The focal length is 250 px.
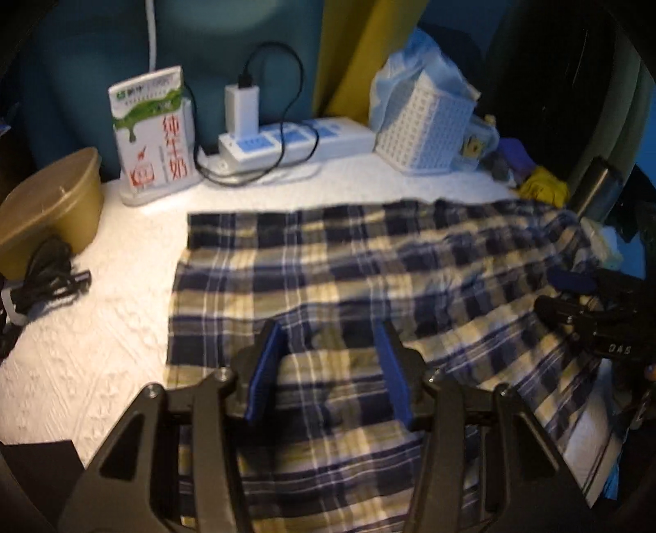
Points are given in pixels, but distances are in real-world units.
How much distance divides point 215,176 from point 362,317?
0.614 ft

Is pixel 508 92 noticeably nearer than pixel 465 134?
No

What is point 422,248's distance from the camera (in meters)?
0.17

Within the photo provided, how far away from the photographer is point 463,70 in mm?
590

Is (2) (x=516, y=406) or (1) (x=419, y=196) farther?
(1) (x=419, y=196)

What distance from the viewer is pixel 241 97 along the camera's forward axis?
19.9cm

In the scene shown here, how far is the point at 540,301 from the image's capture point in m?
0.16

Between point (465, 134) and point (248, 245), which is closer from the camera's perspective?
point (248, 245)

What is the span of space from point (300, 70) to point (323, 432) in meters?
0.31

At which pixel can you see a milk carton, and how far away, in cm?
(151, 131), 14.9 cm

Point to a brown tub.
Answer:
[44,204]

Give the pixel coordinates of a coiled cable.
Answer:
(44, 279)

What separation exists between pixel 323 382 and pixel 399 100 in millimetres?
287

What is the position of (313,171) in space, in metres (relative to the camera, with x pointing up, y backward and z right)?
(0.099, -0.253, -0.013)

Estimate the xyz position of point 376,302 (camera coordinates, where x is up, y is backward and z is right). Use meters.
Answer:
(-0.021, -0.142, 0.029)

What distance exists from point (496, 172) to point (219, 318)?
16.76 inches

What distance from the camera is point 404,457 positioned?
0.09m

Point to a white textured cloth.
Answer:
[102, 335]

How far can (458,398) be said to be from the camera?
0.06 metres

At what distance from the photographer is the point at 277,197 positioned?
21.8 cm

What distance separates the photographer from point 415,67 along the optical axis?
0.661 feet
